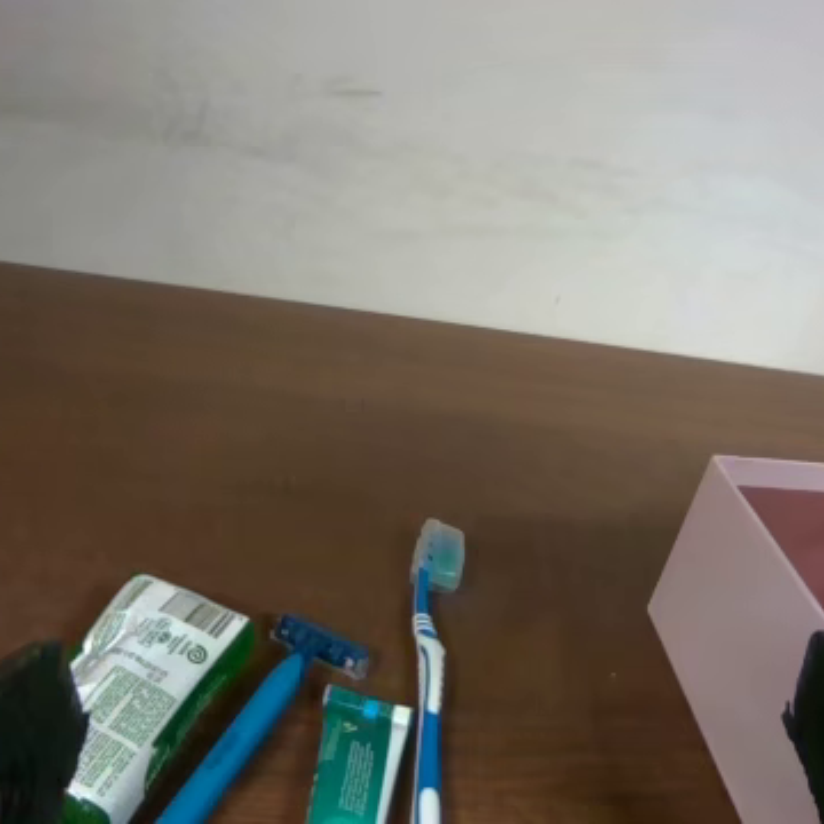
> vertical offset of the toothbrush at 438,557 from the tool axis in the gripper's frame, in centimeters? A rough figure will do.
14 cm down
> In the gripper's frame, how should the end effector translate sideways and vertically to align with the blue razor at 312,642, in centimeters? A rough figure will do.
5 cm left, 14 cm down
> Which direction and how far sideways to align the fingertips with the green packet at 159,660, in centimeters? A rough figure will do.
10 cm left
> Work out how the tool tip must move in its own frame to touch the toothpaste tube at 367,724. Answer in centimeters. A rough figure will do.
3 cm left, 15 cm down, 12 cm forward
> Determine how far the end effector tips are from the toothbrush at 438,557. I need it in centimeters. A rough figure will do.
Around 26 cm
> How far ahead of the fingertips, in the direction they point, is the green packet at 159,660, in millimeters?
Around 120 mm
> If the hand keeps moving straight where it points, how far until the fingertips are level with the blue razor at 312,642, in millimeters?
Around 158 mm
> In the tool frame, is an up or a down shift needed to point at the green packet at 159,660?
Down
